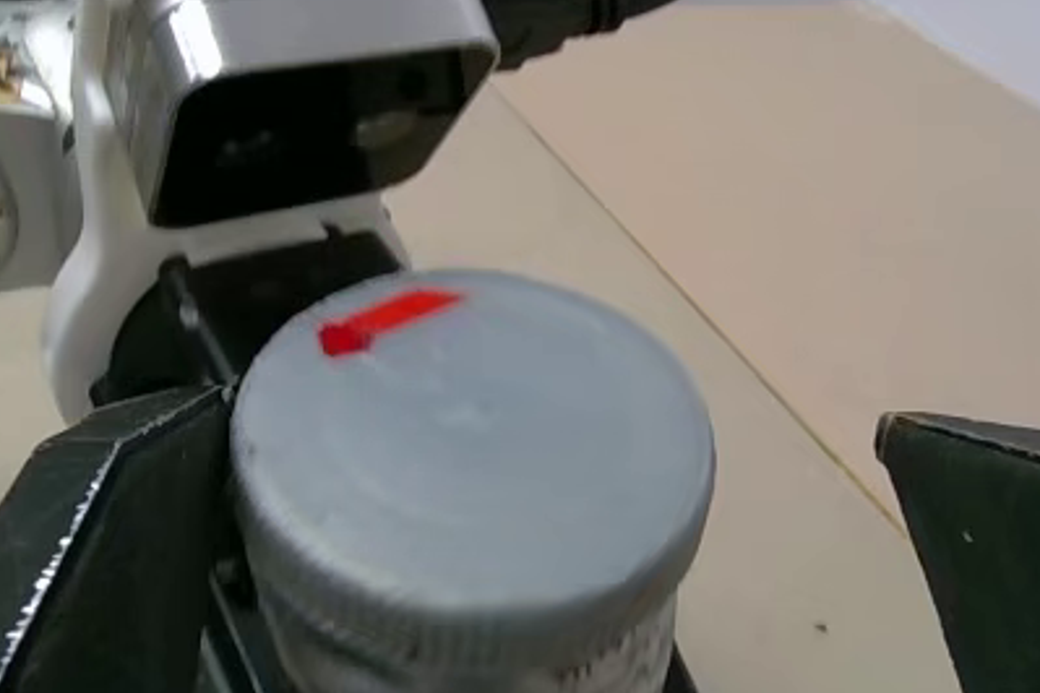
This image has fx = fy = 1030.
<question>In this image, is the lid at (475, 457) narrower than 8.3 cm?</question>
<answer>yes</answer>
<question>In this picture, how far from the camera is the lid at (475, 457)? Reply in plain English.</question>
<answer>From the lens, the lid at (475, 457) is about 93 mm away.</answer>
